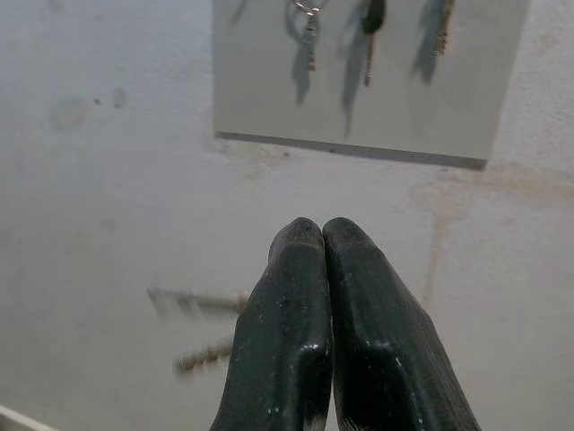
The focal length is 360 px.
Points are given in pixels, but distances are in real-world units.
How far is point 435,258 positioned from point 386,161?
0.391ft

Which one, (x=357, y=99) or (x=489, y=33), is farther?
(x=357, y=99)

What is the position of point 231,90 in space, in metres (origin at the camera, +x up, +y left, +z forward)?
(0.139, 0.061, 0.408)

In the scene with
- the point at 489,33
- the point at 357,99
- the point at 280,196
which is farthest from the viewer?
the point at 280,196

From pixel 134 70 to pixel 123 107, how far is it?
5.2 centimetres

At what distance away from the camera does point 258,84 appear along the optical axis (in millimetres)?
393

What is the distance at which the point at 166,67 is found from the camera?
0.43 m

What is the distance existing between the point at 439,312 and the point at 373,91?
255 mm

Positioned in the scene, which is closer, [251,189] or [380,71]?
[380,71]

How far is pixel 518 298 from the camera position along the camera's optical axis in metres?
0.38

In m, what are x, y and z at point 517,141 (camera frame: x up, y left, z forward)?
(0.066, -0.210, 0.327)

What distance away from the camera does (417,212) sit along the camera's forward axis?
1.248 ft

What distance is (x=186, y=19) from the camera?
40.1 cm

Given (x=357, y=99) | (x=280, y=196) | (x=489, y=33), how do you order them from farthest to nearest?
1. (x=280, y=196)
2. (x=357, y=99)
3. (x=489, y=33)

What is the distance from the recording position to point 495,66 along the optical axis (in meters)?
0.31

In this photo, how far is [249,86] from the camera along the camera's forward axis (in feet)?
1.30

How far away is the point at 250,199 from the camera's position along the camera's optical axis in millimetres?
450

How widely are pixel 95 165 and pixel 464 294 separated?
0.52 m

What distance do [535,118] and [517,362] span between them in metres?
0.27

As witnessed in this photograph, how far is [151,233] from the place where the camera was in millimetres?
532

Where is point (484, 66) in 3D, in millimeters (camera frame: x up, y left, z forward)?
(127, -172, 312)

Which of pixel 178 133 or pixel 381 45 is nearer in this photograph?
pixel 381 45

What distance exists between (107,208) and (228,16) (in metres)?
0.34
